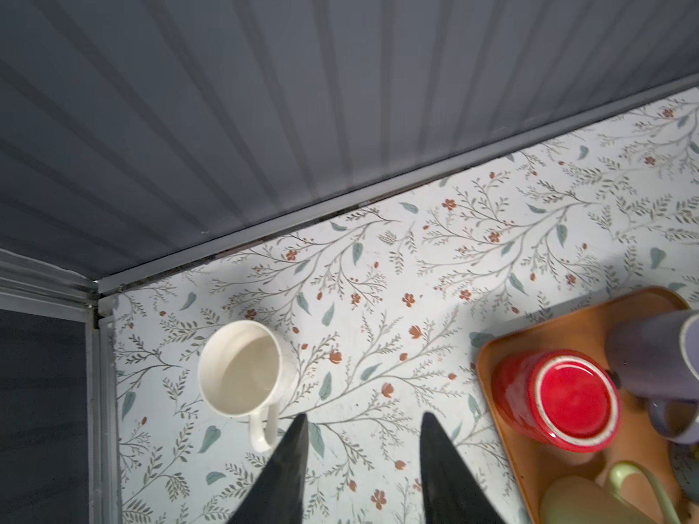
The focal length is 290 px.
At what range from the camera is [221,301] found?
41.3cm

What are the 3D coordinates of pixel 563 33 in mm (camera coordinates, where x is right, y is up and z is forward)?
(244, 243, 324)

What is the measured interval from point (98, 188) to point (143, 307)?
164 millimetres

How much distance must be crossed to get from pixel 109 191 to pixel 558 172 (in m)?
0.58

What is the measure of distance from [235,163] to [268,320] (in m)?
0.19

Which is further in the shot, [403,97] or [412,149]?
[412,149]

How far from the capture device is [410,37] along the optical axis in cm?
27.8

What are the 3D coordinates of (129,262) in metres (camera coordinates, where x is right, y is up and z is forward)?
(-0.331, -0.001, 0.460)

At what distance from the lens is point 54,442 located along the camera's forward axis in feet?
1.25

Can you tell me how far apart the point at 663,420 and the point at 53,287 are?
29.06 inches

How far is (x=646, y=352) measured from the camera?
0.940 feet

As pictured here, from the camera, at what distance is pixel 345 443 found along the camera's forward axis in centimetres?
34.3

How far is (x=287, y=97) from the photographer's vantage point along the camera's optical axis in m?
0.29

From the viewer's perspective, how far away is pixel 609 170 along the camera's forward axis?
1.349ft

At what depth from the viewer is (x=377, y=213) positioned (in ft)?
1.41

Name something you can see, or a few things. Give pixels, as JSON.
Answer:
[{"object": "cream mug", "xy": [240, 369]}]

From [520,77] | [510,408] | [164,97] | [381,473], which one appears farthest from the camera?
[520,77]
